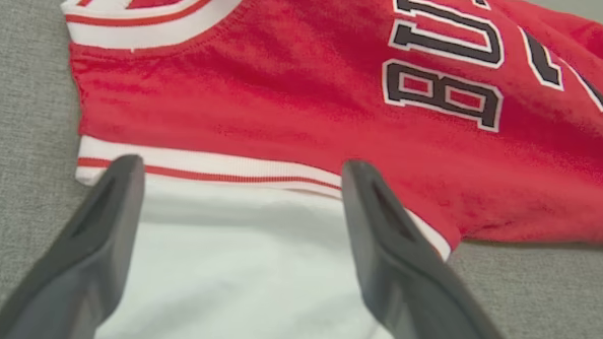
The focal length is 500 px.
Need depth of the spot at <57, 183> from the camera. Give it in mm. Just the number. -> 176
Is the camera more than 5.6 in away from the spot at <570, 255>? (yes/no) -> yes
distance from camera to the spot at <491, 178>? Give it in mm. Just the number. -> 252
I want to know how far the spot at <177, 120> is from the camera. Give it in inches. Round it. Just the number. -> 8
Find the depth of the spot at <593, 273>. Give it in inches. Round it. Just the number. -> 11
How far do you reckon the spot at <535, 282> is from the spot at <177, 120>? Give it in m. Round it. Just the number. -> 0.19
